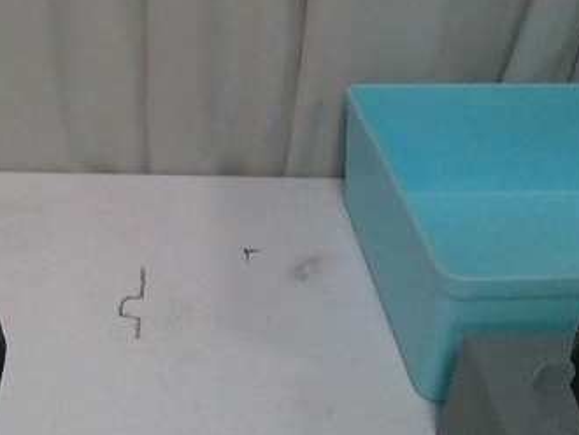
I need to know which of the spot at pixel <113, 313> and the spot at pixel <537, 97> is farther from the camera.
The spot at pixel <537, 97>
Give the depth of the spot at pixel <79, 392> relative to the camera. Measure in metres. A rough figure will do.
Approx. 0.41m
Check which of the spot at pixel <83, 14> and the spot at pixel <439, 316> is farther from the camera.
The spot at pixel <83, 14>
